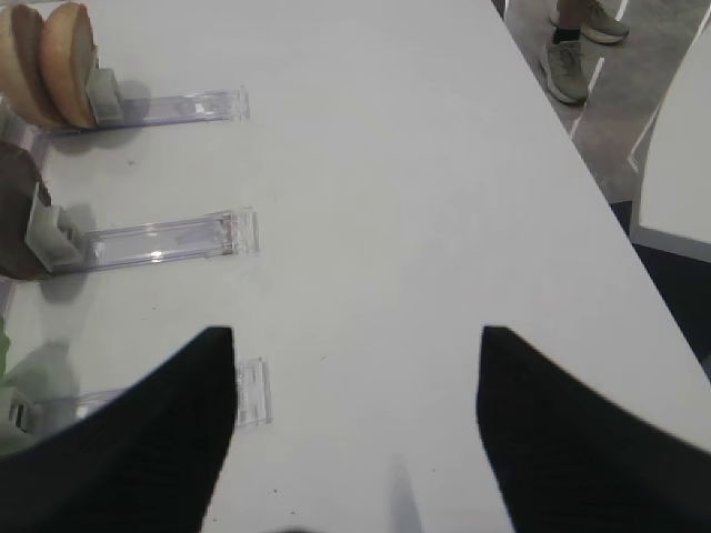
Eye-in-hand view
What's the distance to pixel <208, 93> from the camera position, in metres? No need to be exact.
0.50 m
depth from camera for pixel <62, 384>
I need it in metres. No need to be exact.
0.33 m
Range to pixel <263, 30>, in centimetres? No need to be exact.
56 cm
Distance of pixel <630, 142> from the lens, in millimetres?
1661 mm
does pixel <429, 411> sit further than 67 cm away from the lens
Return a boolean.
False
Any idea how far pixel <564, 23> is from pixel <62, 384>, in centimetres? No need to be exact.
190 cm
